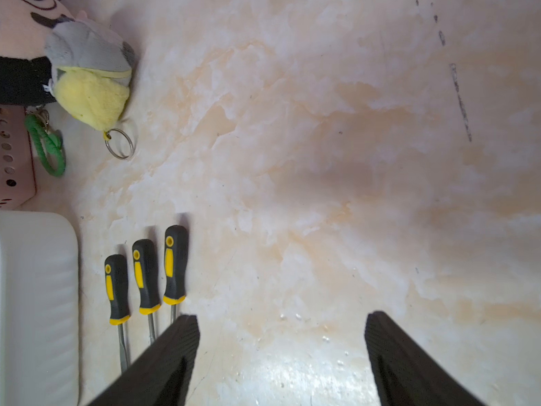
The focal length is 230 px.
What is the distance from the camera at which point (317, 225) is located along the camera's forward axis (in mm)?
158

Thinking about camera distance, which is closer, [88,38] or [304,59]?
[304,59]

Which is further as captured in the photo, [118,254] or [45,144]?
[45,144]

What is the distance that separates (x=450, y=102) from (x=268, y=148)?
114 mm

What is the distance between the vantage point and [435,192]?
13.0 cm

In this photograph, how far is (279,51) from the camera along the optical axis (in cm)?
17.1

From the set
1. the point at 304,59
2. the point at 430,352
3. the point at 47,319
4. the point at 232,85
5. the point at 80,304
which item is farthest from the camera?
the point at 80,304

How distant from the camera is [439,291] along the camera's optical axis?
0.421 ft

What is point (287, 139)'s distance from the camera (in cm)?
16.8

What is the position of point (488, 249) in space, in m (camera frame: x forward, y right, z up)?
(0.119, 0.117, -0.023)

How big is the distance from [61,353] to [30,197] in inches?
7.55

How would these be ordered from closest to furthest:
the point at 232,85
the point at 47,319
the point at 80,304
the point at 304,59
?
the point at 304,59
the point at 232,85
the point at 47,319
the point at 80,304

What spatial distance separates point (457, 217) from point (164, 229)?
0.223 m

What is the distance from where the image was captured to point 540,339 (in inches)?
4.35

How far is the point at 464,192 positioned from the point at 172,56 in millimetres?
249

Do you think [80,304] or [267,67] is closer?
[267,67]

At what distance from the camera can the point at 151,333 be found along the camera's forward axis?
0.717 ft

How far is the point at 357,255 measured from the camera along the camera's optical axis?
0.147 meters

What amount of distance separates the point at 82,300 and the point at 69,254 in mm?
51

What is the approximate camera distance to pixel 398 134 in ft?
0.451

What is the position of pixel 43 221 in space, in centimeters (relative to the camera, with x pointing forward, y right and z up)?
(25.2, -24.0, -1.8)

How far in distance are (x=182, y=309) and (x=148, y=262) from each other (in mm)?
50

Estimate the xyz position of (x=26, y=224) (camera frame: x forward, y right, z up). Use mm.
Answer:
(240, -244, -20)
